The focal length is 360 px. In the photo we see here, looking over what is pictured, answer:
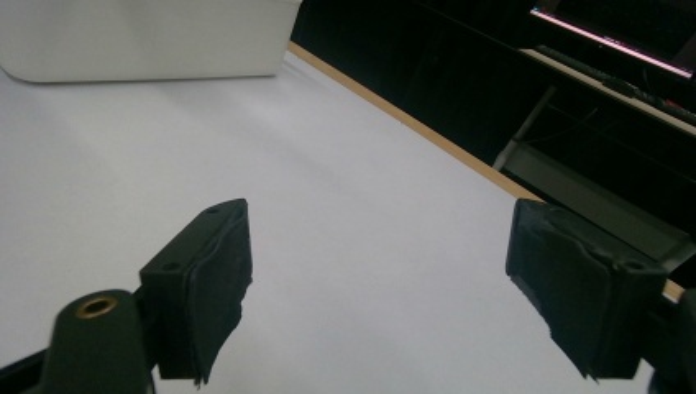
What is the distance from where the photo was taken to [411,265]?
26.1 cm

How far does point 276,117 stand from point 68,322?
32.9 cm

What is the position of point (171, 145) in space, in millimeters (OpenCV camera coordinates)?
(-135, -41, 273)

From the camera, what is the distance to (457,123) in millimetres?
2096

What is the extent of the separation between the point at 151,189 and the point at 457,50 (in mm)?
1802

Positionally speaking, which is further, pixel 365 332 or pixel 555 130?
pixel 555 130

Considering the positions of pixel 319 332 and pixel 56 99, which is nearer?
pixel 319 332

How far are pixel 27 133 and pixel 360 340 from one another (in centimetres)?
25.0

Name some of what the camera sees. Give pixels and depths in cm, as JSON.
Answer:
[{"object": "bin", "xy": [148, 38], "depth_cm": 30.4}]

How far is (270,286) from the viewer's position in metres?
0.204

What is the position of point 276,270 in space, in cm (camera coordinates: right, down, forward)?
(-4.2, 4.3, 21.5)

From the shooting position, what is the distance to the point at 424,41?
1456mm

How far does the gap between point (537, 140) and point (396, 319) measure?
178.4 centimetres

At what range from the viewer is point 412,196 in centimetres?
33.9

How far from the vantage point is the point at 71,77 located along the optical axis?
0.931 feet

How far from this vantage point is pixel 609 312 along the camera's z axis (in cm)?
6.5

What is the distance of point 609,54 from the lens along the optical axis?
4.397 feet

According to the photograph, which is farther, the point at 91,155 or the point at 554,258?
the point at 91,155
